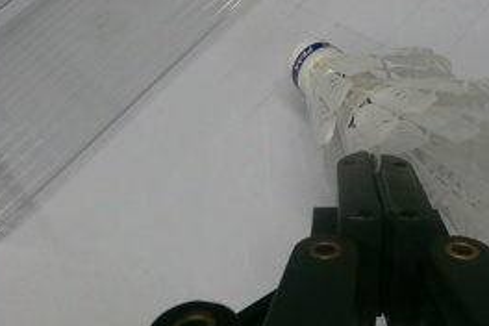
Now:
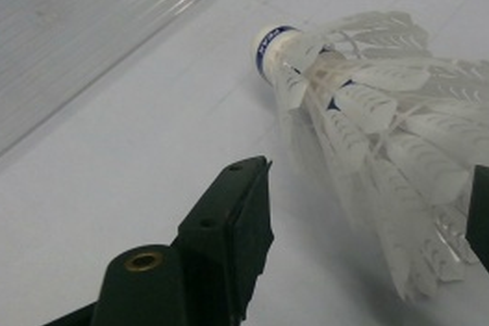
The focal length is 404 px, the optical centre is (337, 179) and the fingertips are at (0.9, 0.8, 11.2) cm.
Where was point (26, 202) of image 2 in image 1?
[98, 199]
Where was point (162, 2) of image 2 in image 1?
[206, 10]
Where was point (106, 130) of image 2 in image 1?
[160, 134]
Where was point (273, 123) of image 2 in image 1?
[304, 129]
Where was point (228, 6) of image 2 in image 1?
[265, 11]
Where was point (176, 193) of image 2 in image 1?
[222, 193]
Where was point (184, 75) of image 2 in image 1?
[226, 81]
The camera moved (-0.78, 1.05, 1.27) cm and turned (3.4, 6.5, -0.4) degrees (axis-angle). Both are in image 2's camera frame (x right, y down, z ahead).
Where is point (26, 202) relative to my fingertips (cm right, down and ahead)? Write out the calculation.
Match in image 1: (98, 199)
Lens distortion: small
Corrected for the turn = (98, 199) rotated by (-3.4, -6.5, 0.4) degrees = (30, 224)
Parallax in y = 224 - 202 = 22 px
Pixels from centre = 224 - 179 = 45 px
Depth = (focal length × move down - pixels from centre × move ahead) / parallax = (404 × 1.05 - 45 × 1.27) / 22 = (424.2 - 57.15) / 22 = 367.05 / 22 = 16.7 cm
Right of the camera ≈ -13.0 cm
Down from the camera ≈ 1.0 cm
Offset = (right, down, depth) - fingertips = (-13.0, 1.0, 16.7) - (0.9, 0.8, 11.2) = (-13.9, 0.2, 5.5) cm
Between the fingers? no
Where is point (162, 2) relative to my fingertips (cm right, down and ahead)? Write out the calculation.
Match in image 1: (206, 10)
Lens distortion: small
Corrected for the turn = (206, 10) rotated by (-3.4, -6.5, 0.4) degrees = (158, 30)
Parallax in y = 30 - 2 = 28 px
Pixels from centre = 30 - 179 = -149 px
Depth = (focal length × move down - pixels from centre × move ahead) / parallax = (404 × 1.05 - (-149) × 1.27) / 28 = (424.2 - (-189.23)) / 28 = 613.43 / 28 = 21.9 cm
Right of the camera ≈ -9.6 cm
Down from the camera ≈ -9.7 cm
Offset = (right, down, depth) - fingertips = (-9.6, -9.7, 21.9) - (0.9, 0.8, 11.2) = (-10.5, -10.5, 10.7) cm
Between the fingers? no
